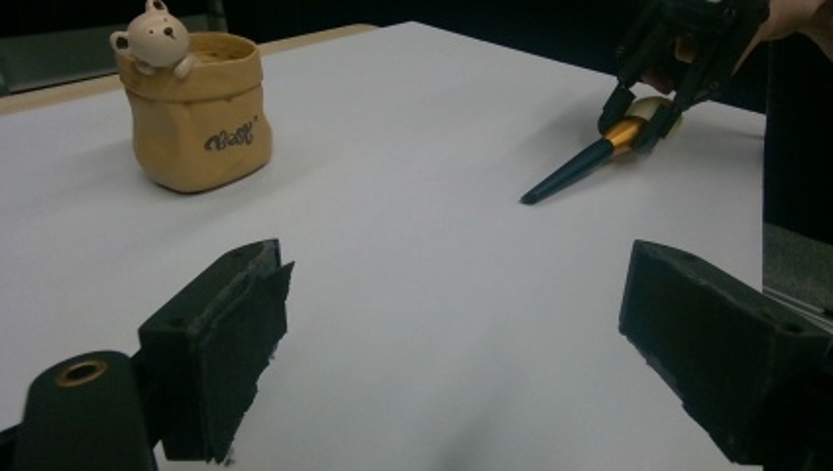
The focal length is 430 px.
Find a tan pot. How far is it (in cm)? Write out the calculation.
Position in the image: (201, 122)
Endpoints: (135, 124), (262, 99)
Span in the image = sqrt((262 - 135)**2 + (124 - 99)**2) = 129 px
Physical span ~ 7.4 cm
Distance = focal length * physical span / span in the image = 430 * 7.4 / 129 = 24.7 cm
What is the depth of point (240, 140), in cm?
26.6
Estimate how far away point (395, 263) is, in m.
0.237
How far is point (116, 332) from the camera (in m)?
0.185
